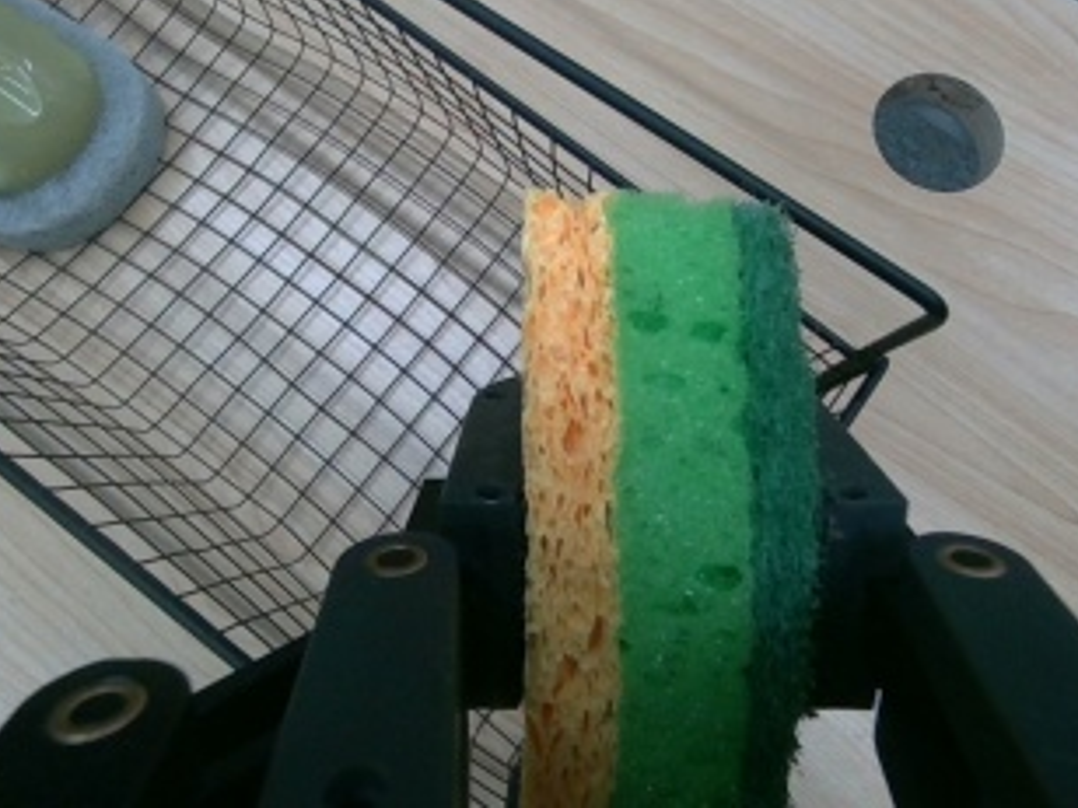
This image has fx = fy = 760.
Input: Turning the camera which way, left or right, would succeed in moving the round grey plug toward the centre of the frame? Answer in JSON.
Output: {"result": "right"}
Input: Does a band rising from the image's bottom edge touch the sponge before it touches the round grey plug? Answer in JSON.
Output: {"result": "yes"}
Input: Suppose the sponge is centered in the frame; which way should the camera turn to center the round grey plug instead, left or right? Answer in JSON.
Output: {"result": "right"}
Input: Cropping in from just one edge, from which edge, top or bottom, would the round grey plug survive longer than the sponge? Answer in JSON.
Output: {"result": "bottom"}
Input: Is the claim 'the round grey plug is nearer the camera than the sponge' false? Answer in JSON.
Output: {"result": "yes"}
